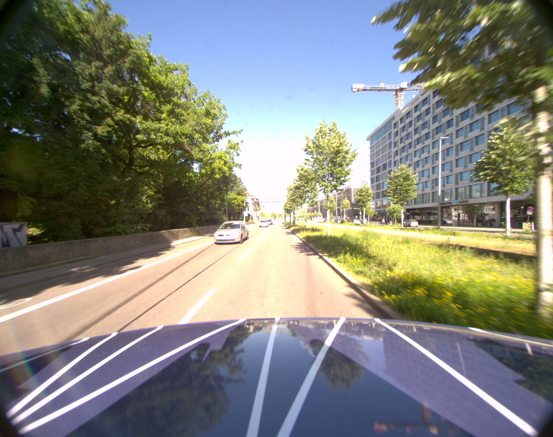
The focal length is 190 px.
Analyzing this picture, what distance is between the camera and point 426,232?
16.3m

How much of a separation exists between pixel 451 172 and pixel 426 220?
1381 centimetres

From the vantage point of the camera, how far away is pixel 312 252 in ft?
29.2

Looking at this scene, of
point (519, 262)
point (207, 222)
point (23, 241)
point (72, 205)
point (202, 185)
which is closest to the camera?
point (519, 262)

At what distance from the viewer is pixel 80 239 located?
8370mm

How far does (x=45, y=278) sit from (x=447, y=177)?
182 feet

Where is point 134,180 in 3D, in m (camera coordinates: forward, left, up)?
(10.80, 7.95, 2.22)

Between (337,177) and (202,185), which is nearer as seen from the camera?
(337,177)

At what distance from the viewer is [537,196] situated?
2213 millimetres

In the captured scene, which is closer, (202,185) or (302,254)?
(302,254)

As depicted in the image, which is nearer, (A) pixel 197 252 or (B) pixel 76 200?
(B) pixel 76 200

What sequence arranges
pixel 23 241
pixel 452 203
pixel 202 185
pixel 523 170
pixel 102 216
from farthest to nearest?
pixel 452 203 → pixel 202 185 → pixel 102 216 → pixel 23 241 → pixel 523 170

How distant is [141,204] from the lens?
11.1 meters

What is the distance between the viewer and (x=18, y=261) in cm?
556

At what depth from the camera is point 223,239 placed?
1190 centimetres

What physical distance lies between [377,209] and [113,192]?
253 ft

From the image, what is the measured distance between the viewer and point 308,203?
2257 centimetres

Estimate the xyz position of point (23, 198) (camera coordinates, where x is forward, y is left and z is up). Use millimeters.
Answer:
(6646, 8711, 767)

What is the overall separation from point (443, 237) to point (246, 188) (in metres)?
38.6

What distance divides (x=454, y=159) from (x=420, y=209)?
15577 mm

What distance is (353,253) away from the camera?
23.6 feet

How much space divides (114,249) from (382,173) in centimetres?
7690

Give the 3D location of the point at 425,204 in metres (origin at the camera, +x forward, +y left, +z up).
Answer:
(45.74, -34.97, 3.69)
